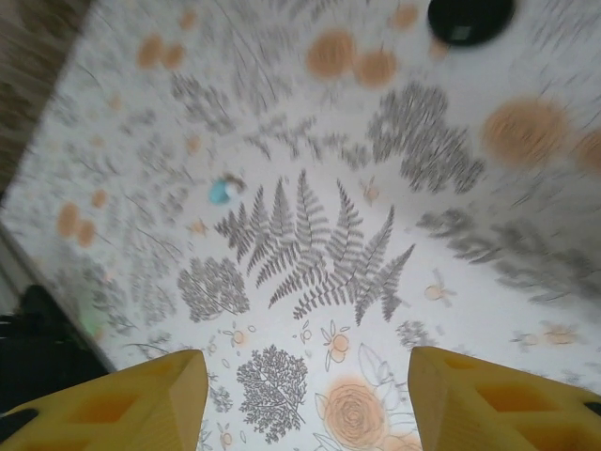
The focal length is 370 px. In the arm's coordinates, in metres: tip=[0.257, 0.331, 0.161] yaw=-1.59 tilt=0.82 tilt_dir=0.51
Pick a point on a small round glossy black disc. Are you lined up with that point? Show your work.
Small round glossy black disc: at (460, 23)
Spot straight below the gripper: (419, 335)
Offset right in the image: about 0.046 m
Offset up in the image: about 0.179 m
Image right, in the arm's axes = (cos(yaw), sin(yaw)) = (cos(-1.59), sin(-1.59)) = (-0.019, -1.000)
Image up, in the arm's axes = (-sin(yaw), cos(yaw)) = (1.000, -0.019)
Move = offset right * image right + offset up * image up = 0.046 * (-0.019, -1.000) + 0.179 * (1.000, -0.019) = (0.178, -0.049) m
Target = tip + move = (0.257, 0.331) + (0.178, -0.049) = (0.435, 0.282) m
Distance to move = sqrt(0.178^2 + (-0.049)^2) = 0.185 m
Lined up (within 0.02 m)? 0.185 >= 0.02, so no
